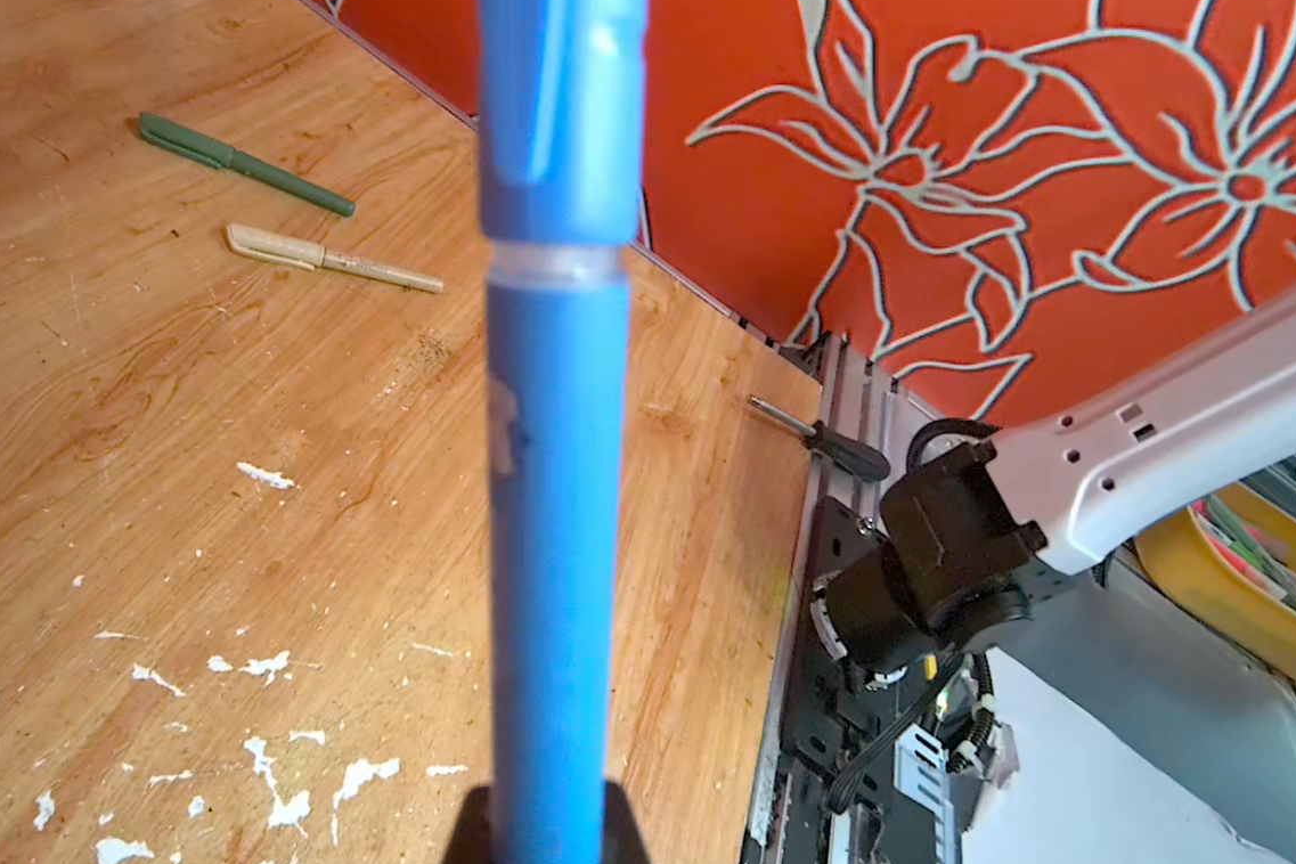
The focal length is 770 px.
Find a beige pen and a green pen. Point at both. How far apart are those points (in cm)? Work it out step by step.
Beige pen: at (255, 243), depth ≈ 46.5 cm
Green pen: at (164, 133), depth ≈ 48.7 cm
Difference across the image ≈ 9.5 cm
Depth difference = 48.7 - 46.5 = 2.2 cm
Distance = √(difference across the image² + depth difference²) = √(9.5² + 2.2²) = 9.8 cm
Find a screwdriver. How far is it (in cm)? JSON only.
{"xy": [856, 456], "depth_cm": 60.3}
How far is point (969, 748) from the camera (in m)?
0.488
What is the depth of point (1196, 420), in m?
0.337
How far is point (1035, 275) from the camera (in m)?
0.644
